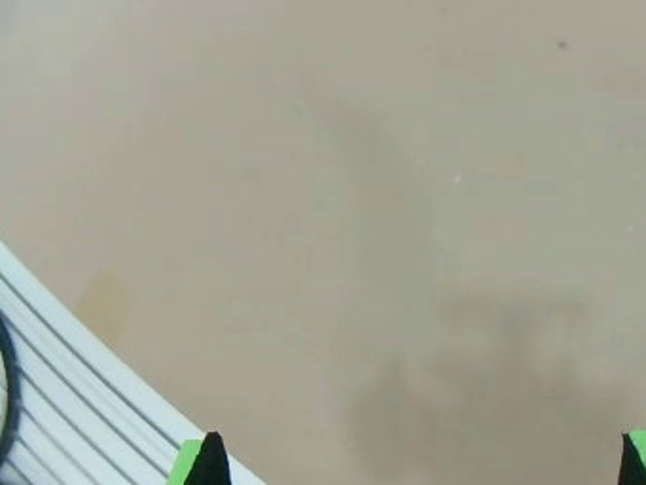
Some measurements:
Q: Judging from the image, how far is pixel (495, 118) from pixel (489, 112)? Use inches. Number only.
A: 0.2
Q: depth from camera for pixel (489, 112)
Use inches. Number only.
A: 16.6
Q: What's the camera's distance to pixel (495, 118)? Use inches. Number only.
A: 16.6
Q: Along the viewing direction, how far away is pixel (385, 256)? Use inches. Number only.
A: 16.8
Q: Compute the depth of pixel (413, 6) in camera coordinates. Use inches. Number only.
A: 17.5
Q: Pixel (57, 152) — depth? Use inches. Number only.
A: 19.8
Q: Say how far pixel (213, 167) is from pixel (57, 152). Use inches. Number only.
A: 5.3
